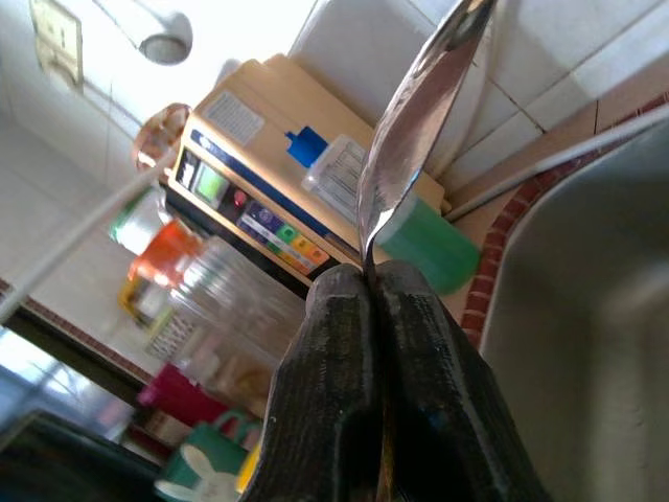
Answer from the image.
Q1. Need to know the nearer one: pixel 399,293 or pixel 215,472.
A1. Pixel 399,293

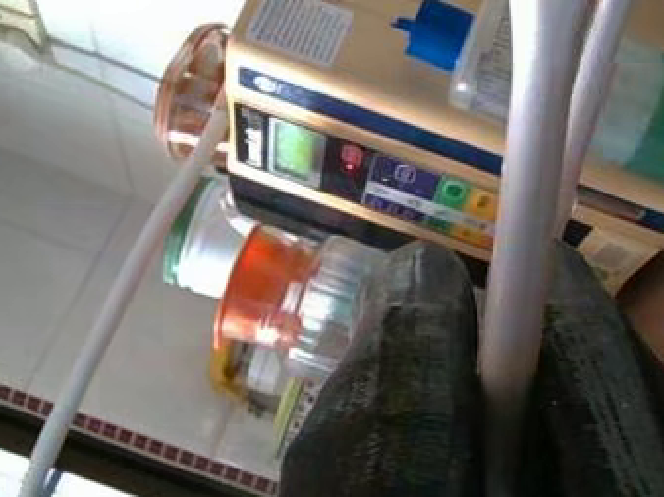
Q2. Need to know the nearer one: the silvery-white handle @ 543,44 or pixel 175,464.
A2. The silvery-white handle @ 543,44

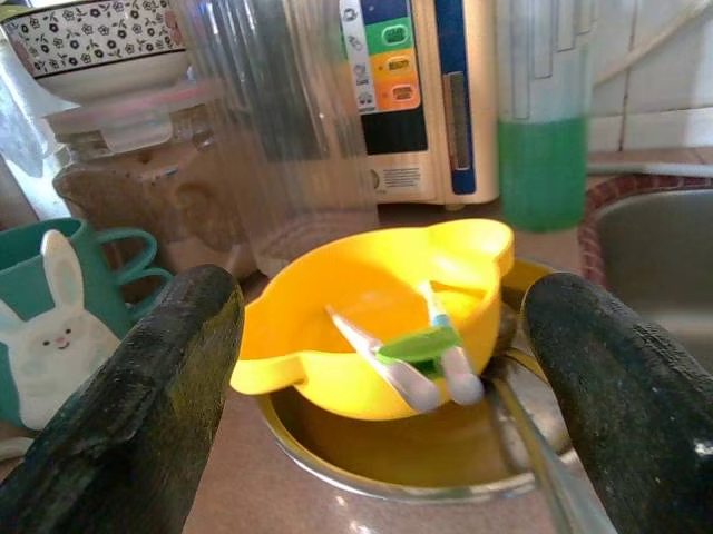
Q3. Need to know the nearer one: the yellow bowl @ 374,316 or pixel 562,213.
A3. The yellow bowl @ 374,316

